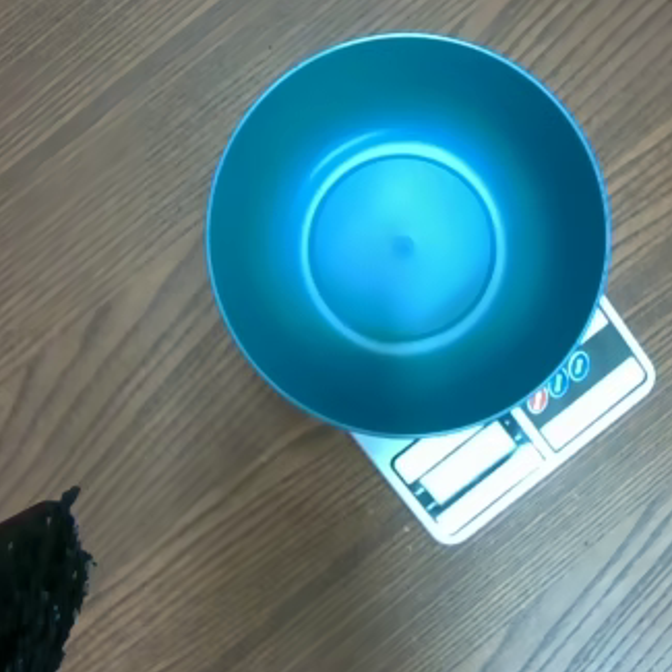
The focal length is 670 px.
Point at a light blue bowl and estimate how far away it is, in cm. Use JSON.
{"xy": [406, 232], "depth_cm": 34.2}
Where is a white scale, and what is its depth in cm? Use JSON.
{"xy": [507, 449], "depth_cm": 36.4}
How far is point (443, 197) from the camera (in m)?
0.342
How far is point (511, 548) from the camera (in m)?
0.380
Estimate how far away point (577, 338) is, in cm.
27.9
